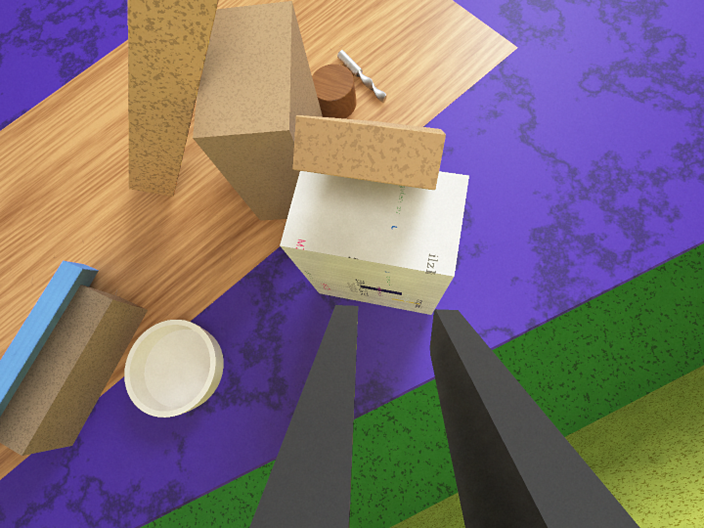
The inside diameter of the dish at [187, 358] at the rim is 2.8 inches.
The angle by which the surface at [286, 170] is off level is 90 deg.
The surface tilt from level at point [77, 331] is 0 deg.
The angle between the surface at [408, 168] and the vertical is 54 deg.
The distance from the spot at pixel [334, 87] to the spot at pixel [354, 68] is 2.0 inches.
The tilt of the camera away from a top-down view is 17 deg.
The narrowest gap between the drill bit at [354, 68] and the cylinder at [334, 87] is 0.5 inches.
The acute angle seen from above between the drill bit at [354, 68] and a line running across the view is 53 deg.
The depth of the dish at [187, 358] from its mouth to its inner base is 0.7 inches.
